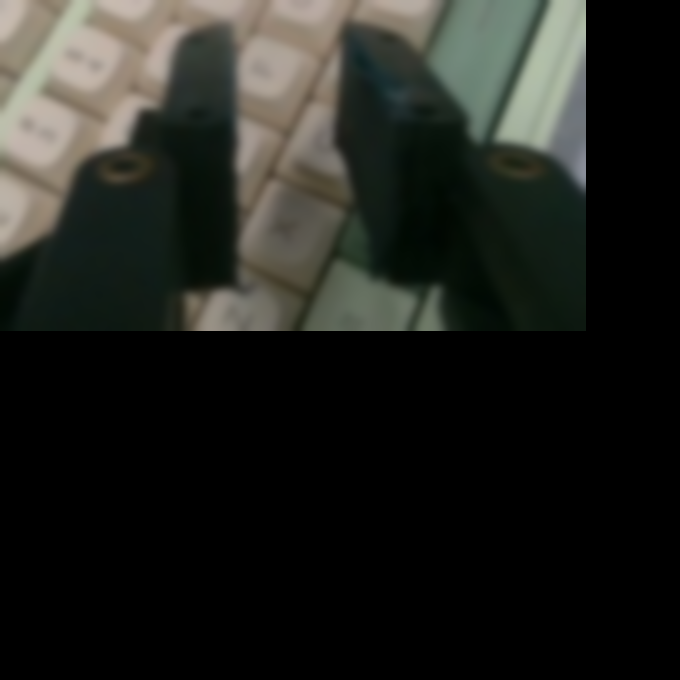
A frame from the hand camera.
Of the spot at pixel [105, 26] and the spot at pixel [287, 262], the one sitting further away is the spot at pixel [105, 26].
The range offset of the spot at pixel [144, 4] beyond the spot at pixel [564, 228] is 0.065 m.
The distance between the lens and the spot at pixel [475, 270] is 0.079 m.
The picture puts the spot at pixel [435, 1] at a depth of 0.129 m.
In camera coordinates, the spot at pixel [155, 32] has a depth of 0.136 m.
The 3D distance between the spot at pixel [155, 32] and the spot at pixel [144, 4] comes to 0.007 m.
